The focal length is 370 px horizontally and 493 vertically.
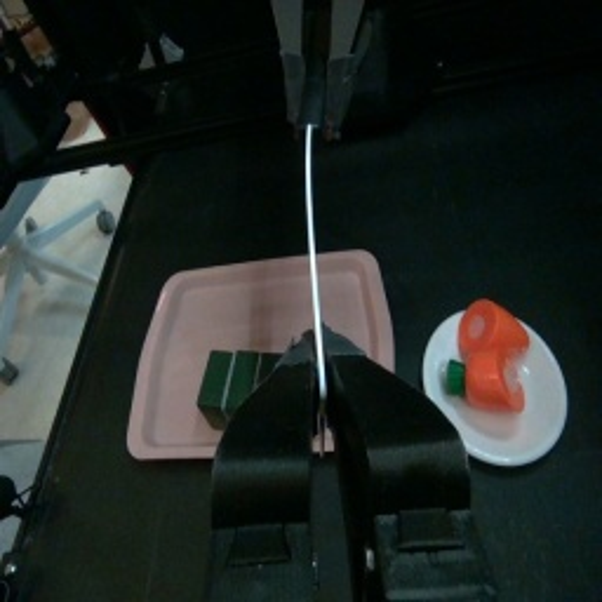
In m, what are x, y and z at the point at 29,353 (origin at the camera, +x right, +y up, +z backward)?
(-0.902, -0.130, -1.215)

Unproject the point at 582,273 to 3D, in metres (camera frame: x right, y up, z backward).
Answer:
(0.279, 0.021, -0.362)

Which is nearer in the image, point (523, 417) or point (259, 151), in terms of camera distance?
point (523, 417)

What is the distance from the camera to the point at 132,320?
1.455ft

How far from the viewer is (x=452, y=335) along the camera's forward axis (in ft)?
1.14

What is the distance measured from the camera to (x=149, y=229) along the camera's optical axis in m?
0.53

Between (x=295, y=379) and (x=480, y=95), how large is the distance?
1.921 ft

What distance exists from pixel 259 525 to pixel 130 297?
0.45m

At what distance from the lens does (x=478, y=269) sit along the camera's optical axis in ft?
1.28

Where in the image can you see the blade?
[311,236]

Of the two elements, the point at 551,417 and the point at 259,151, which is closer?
the point at 551,417

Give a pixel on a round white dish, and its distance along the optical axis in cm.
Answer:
(530, 415), 30.0 cm

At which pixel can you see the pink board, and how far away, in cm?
[189, 330], 41.3 cm

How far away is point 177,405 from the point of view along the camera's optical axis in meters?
0.37

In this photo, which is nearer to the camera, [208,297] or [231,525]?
[231,525]

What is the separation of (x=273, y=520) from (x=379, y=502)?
2.1 centimetres

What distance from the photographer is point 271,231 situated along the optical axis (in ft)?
1.56

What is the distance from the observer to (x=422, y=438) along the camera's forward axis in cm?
7.4

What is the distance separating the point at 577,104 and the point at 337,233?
0.36 m

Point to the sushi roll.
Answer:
(241, 386)

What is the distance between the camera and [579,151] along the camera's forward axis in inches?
17.59
